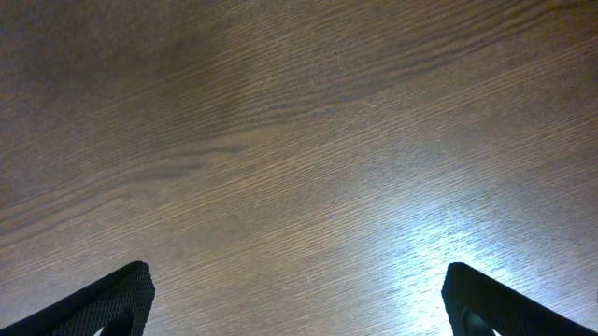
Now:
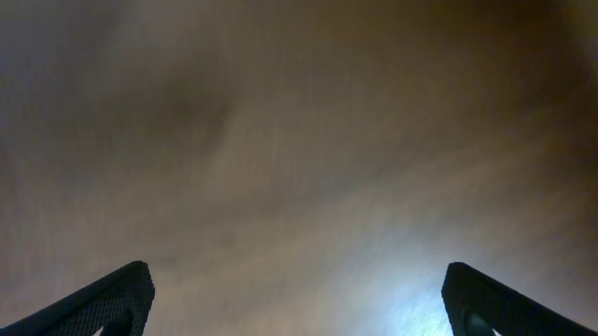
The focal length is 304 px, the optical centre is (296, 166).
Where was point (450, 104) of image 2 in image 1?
out of view
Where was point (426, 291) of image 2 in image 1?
[461, 202]
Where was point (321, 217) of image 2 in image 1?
[346, 118]
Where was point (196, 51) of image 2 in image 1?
out of view
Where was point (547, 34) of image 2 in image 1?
out of view
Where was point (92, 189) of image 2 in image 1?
[79, 88]
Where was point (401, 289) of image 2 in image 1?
[433, 200]
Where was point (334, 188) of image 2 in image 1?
[362, 84]
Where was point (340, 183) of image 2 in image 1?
[370, 78]
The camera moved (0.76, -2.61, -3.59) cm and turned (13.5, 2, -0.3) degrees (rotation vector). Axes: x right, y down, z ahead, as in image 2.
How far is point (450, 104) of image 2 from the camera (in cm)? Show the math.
Match in image 1: out of view, so can't triangulate
Depth by eye ≈ 28.7 cm
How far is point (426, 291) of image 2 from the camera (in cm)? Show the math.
Match in image 1: (461, 202)
Lens distortion: small
With the camera's turn undone = (461, 202) rotated by (-13.5, -2, 0.3) degrees = (456, 278)
Parallax in x = 456 - 426 = 30 px
Pixels from centre = 456 - 296 = 160 px
Depth = (focal length · move right - pixels from centre · move ahead) / parallax = (304 · 0.76 - 160 · (-3.59)) / 30 = (231.04 - (-574.4)) / 30 = 805.44 / 30 = 26.8 cm
